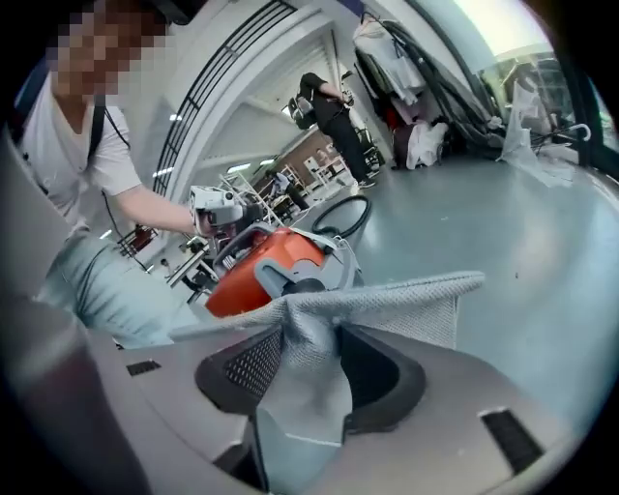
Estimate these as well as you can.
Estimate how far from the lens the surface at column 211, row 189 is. around 10.4 inches
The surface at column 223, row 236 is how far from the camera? around 11.2 inches
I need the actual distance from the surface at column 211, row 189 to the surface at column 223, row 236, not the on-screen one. around 4.1 inches
